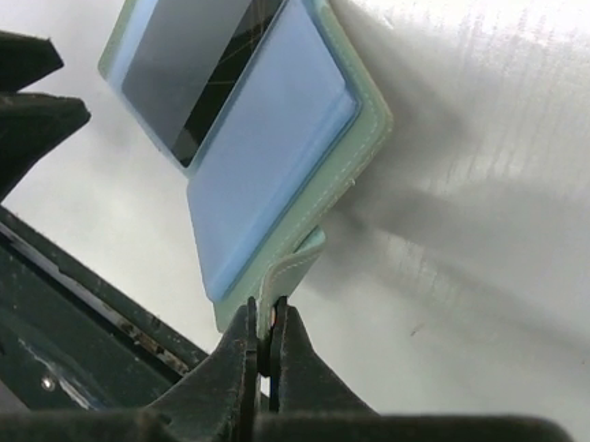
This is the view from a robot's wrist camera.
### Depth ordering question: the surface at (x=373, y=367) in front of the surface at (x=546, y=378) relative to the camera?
no

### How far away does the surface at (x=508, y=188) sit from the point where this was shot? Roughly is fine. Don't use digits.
one hundred sixty millimetres

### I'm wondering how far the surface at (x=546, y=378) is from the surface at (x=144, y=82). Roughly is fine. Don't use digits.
one hundred ninety-seven millimetres

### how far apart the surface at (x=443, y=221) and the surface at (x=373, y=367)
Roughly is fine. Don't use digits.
sixty-five millimetres

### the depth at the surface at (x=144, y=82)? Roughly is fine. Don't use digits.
two hundred forty millimetres

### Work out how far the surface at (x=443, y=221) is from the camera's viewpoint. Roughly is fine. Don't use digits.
one hundred seventy-five millimetres

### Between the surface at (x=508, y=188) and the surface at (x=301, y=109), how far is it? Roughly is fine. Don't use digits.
sixty-six millimetres

